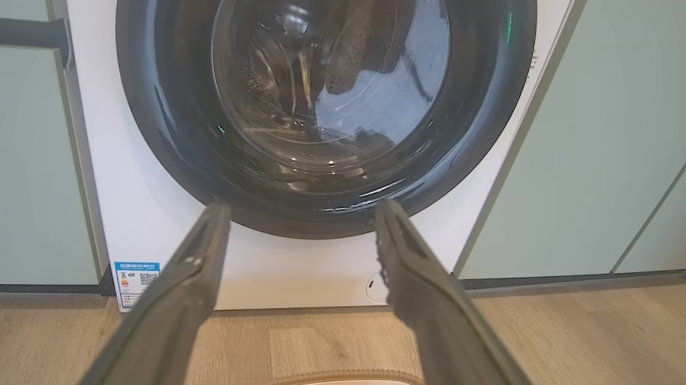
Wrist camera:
1. How far is point (479, 227) from where the picture was taken (centimetres)? Reply in plain English.
Relative to the camera, point (479, 227) sits at a depth of 69.0 cm.
2. Report the depth value at point (148, 106). Use centimetres. Reply in plain English.
The depth of point (148, 106) is 39.5 cm.
3. Point (101, 239) vs point (335, 344): is the first one nearer the camera? (Y/N)
Y.
4. Let me know the depth of point (521, 55). Use centimetres. Reply in plain English.
In camera coordinates, point (521, 55) has a depth of 45.7 cm.
5. Can you measure point (335, 344) to point (235, 124) (centimetres)? Reply in plain English.
The 3D distance between point (335, 344) and point (235, 124) comes to 43.4 cm.
